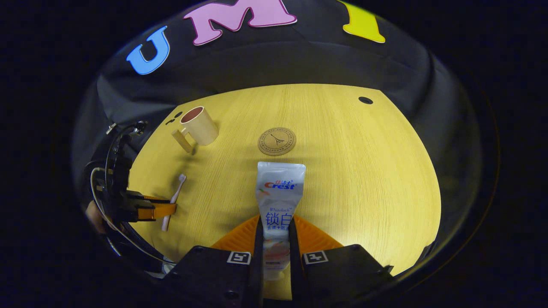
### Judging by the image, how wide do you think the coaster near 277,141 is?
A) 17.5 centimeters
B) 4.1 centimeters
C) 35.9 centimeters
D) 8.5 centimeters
D)

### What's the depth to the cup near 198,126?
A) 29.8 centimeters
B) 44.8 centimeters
A)

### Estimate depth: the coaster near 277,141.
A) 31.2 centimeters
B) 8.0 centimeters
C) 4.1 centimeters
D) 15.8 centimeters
A)

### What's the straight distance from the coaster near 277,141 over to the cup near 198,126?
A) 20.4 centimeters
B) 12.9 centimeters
A)

